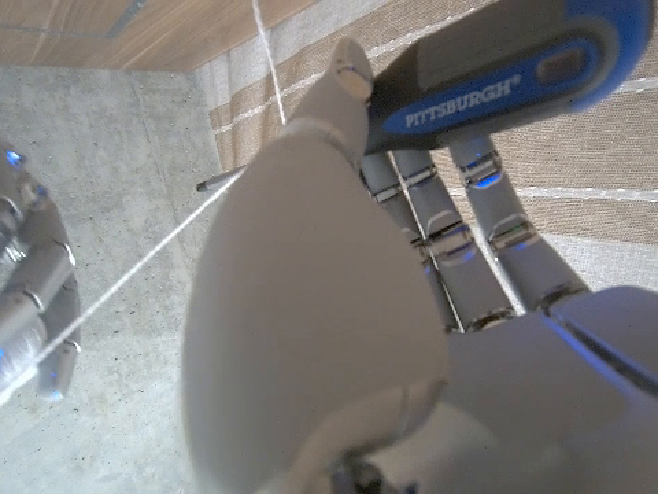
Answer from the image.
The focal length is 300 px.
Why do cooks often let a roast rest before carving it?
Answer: Resting helps the meat hold on to its juices when it is cut.
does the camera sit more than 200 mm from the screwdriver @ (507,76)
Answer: No.
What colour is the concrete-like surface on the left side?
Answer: Grey
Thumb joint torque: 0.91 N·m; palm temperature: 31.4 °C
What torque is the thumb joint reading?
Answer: 0.91 N·m
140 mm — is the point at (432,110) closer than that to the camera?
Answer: Yes.
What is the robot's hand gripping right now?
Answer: It is gripping a screwdriver with a blue and dark grey handle.
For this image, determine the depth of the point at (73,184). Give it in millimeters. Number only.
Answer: 740
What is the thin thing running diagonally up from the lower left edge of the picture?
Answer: It is a piece of white string.
